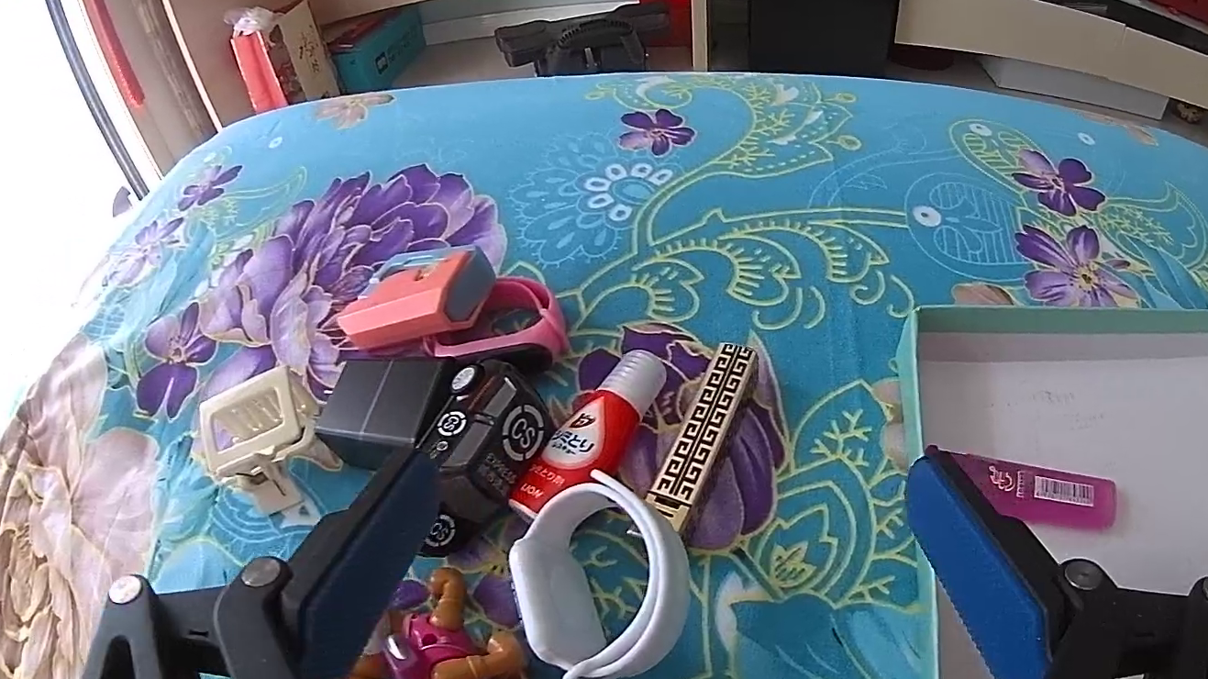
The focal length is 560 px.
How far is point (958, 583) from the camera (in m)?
0.081
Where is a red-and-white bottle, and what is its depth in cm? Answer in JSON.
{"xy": [593, 441], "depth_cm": 17.9}
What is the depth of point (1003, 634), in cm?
6.4
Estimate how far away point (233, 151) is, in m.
0.367
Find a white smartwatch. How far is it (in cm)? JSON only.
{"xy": [563, 632], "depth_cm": 12.8}
